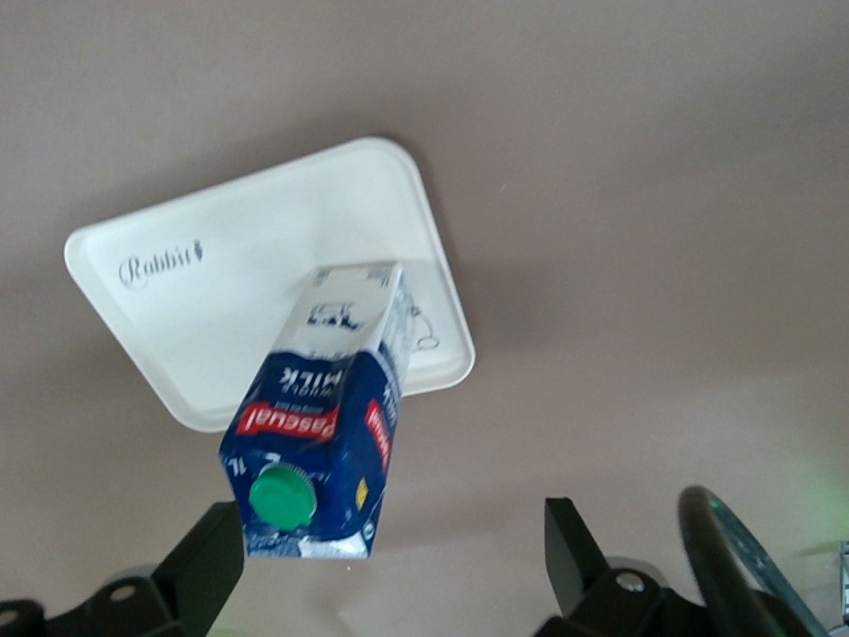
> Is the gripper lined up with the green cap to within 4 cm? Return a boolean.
False
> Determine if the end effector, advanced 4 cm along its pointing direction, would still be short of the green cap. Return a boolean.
True
